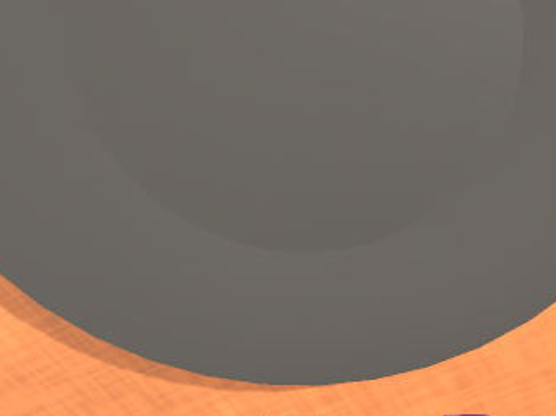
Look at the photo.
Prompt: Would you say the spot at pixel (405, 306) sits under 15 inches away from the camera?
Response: yep

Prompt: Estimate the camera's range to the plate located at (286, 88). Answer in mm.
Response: 167 millimetres

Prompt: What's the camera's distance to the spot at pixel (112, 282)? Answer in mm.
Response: 194 millimetres

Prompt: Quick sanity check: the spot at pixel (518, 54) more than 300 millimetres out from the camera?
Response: nope

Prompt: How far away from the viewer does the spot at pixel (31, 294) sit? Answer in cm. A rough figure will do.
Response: 19 centimetres

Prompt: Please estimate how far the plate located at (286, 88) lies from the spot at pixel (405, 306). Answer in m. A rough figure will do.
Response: 0.08 metres

